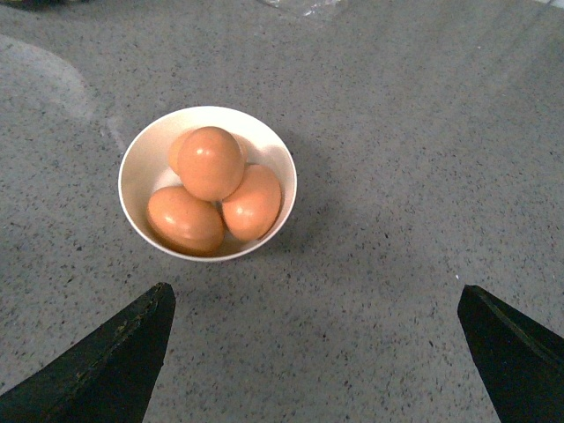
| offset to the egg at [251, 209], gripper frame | left by 29 mm, down by 44 mm, forward by 129 mm |
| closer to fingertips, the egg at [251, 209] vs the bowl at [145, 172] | the egg |
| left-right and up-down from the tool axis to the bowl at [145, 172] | left by 106 mm, down by 29 mm |
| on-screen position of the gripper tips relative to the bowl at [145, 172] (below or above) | below |
